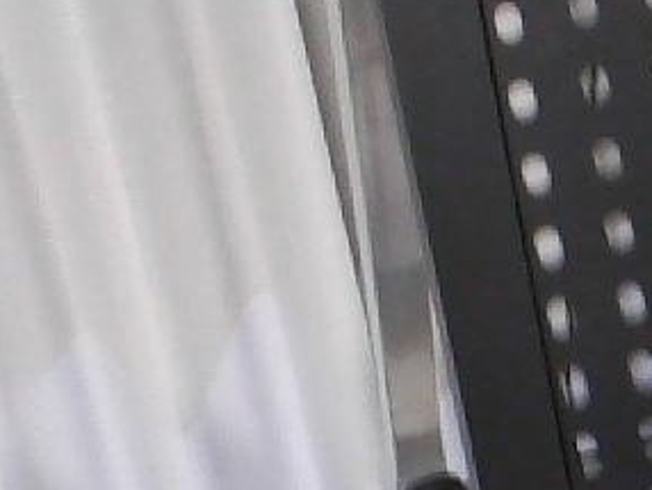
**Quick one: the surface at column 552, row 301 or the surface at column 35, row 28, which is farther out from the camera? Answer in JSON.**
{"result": "surface at column 35, row 28"}

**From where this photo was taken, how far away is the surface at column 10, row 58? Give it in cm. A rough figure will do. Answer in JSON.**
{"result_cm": 96}

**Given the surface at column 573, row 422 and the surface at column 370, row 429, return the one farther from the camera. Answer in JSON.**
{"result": "surface at column 370, row 429"}

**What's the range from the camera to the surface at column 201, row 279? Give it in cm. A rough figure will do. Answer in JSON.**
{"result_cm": 98}

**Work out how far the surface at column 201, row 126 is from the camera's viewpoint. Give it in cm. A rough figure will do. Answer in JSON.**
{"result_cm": 96}

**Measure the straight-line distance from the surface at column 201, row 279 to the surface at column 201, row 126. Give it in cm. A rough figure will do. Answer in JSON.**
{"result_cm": 13}

